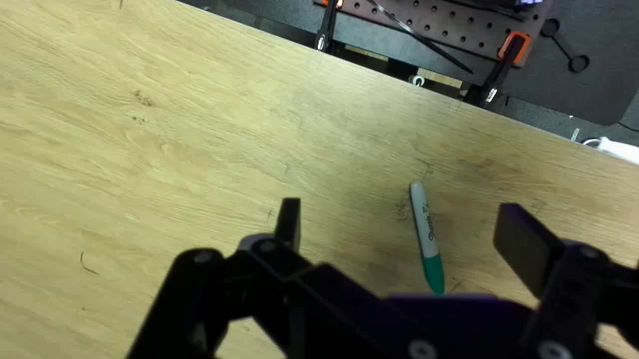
What's the length of the vector from the surface at <279, 92> to the surface at <89, 301>?
Around 42.4 cm.
Is the surface at <610, 30> nearer the camera than the pen, or is it the reverse? It may not be in the frame, in which case answer "unknown".
The pen.
So how far away from us is the surface at <88, 40> in this picture?
Maybe 42.9 cm.
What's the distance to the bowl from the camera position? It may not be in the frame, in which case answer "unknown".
unknown
